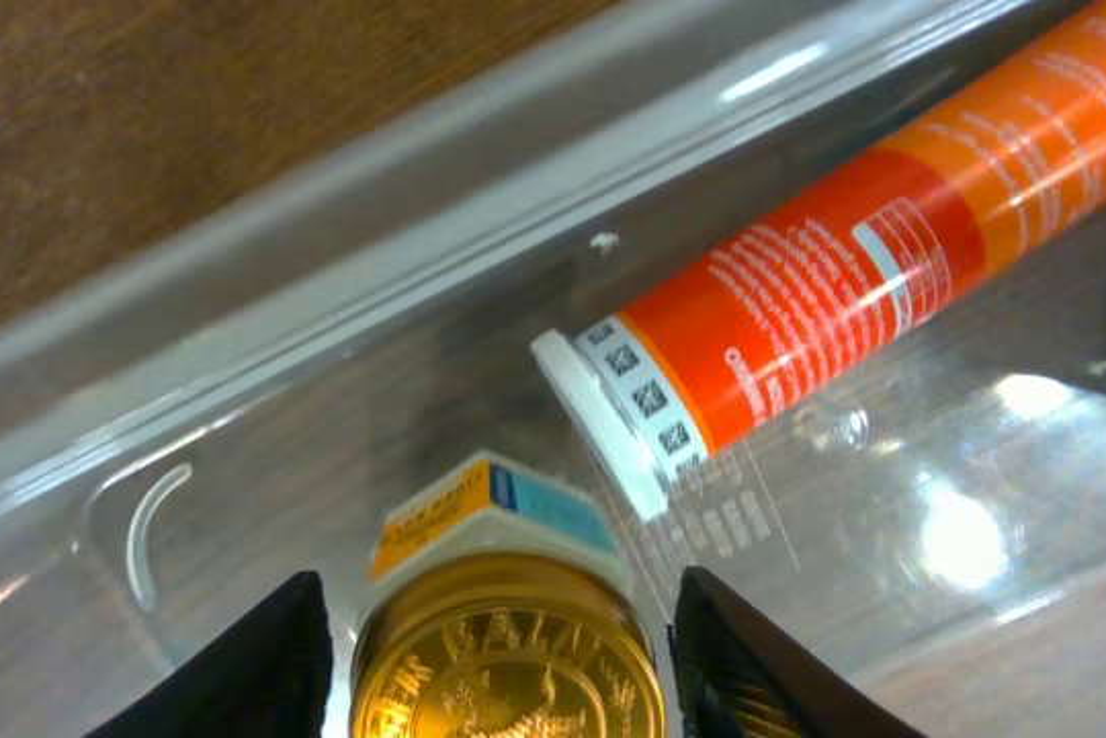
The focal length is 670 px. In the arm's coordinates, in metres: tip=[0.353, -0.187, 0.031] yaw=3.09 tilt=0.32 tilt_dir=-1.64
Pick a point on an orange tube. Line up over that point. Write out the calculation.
Orange tube: at (1018, 156)
Spot straight below the gripper: (500, 606)
Error right in the picture ≈ 0.074 m
Error up in the picture ≈ 0.065 m
Picture right, in the arm's axes = (cos(yaw), sin(yaw)) = (cos(3.09), sin(3.09)) = (-0.999, 0.052)
Picture up, in the arm's axes = (-sin(yaw), cos(yaw)) = (-0.052, -0.999)
Move = error right × picture right + error up × picture up = 0.074 × (-0.999, 0.052) + 0.065 × (-0.052, -0.999) = (-0.077, -0.061) m
New position = tip + move = (0.353, -0.187) + (-0.077, -0.061) = (0.276, -0.248) m
Length of the move = √((-0.077)² + (-0.061)²) = 0.098 m
Lined up before the move (within 0.02 m)? 0.098 ≥ 0.02, so no
